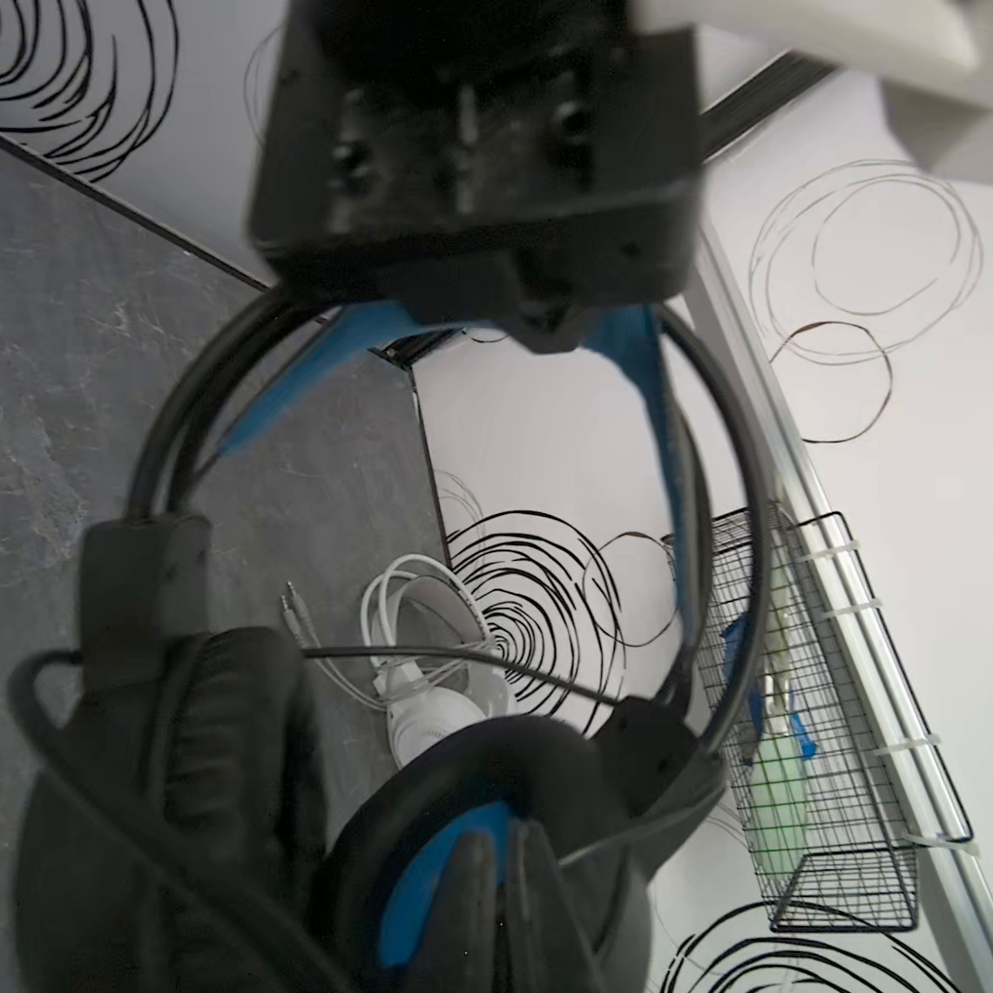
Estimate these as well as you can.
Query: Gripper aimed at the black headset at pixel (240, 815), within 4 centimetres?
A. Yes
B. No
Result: B
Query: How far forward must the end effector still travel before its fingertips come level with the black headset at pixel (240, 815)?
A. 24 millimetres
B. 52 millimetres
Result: A
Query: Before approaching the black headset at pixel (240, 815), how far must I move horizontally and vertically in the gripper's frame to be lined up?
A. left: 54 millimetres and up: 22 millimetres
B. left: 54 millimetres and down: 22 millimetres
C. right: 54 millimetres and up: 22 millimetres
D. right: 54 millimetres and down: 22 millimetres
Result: B
